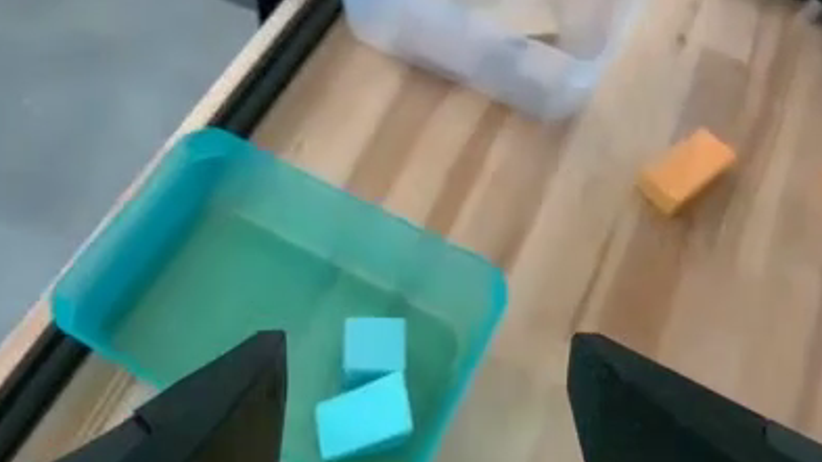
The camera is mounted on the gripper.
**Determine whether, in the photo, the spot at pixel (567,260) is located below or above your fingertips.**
above

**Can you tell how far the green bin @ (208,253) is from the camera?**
38.6cm

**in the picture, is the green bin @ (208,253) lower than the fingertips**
no

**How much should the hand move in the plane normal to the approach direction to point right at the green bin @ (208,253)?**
10.8cm left / 7.9cm down

